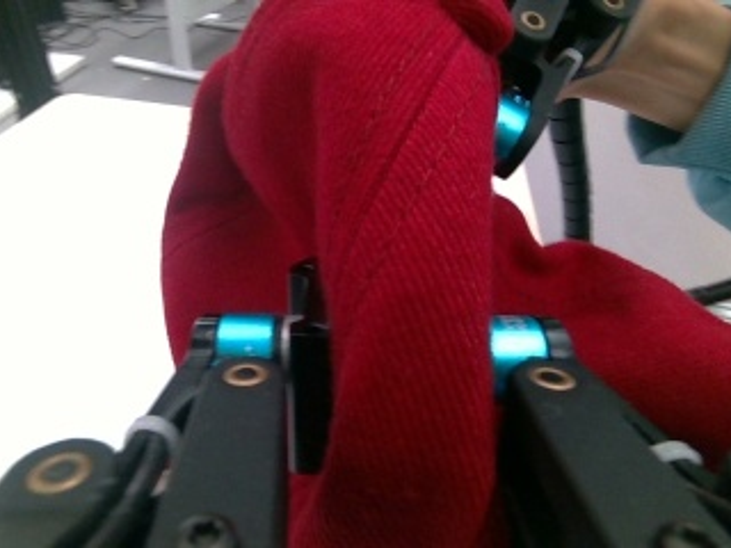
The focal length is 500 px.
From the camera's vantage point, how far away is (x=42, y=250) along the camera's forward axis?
1.219 feet

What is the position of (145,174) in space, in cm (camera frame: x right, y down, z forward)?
(-21.5, -9.7, 46.5)

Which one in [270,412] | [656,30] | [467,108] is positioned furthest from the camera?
[656,30]

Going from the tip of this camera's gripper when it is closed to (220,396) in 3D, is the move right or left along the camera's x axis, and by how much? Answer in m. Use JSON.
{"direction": "left", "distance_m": 0.019}

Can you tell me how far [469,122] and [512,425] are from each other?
0.165 ft

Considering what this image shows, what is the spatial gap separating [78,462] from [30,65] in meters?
1.379

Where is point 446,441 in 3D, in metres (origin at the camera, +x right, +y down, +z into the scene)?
(0.011, 0.022, 0.067)

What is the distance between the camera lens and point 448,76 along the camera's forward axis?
8.8 cm

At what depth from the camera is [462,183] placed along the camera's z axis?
3.33 inches

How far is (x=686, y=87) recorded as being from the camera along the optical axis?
0.227 m

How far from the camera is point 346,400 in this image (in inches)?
2.73

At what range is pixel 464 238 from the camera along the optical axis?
84 millimetres

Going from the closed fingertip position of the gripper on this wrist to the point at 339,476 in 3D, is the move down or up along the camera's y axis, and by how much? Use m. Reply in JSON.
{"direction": "down", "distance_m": 0.021}

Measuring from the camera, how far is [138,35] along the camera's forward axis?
247.1cm

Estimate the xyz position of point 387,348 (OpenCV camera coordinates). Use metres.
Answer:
(0.003, 0.010, 0.067)

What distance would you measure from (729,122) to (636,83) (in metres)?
0.045

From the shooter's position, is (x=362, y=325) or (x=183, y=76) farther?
(x=183, y=76)

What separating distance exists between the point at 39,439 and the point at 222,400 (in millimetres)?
264

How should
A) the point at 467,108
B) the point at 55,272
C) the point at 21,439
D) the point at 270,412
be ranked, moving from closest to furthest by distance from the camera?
the point at 270,412
the point at 467,108
the point at 21,439
the point at 55,272

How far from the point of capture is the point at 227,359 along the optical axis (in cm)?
7.8

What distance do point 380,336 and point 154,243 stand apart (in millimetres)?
371

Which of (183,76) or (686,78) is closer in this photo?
(686,78)

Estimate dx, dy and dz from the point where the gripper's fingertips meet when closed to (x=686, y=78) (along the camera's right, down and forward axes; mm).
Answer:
(138, -92, 111)

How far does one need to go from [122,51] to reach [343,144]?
8.876ft

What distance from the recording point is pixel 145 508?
57mm

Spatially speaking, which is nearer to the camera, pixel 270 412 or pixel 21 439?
pixel 270 412

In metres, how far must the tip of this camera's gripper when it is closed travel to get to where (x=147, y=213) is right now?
0.365
